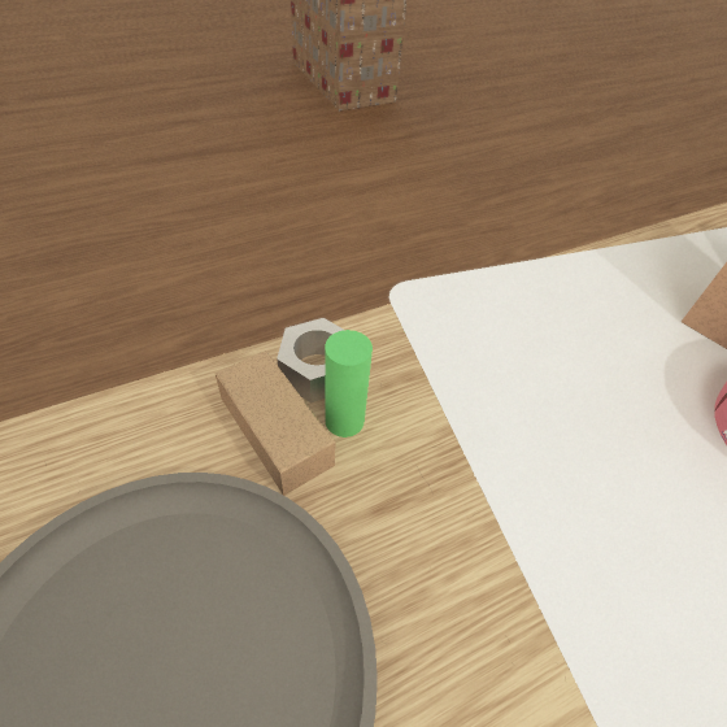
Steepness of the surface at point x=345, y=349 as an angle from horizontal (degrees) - 0°
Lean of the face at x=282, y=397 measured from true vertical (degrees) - 90°
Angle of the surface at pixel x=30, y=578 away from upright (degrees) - 60°
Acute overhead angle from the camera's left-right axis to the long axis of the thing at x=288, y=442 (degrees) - 55°
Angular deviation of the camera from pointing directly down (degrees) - 40°
